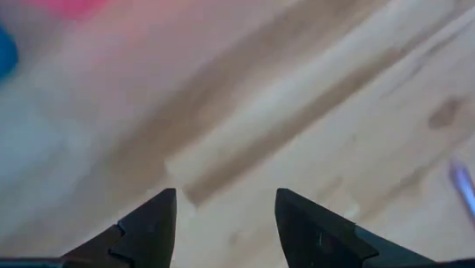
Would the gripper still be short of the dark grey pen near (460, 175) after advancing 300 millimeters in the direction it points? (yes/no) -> No.
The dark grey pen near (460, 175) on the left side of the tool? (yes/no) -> No.
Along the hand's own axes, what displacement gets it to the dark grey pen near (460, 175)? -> Right 221 millimeters, down 51 millimeters, forward 138 millimeters.
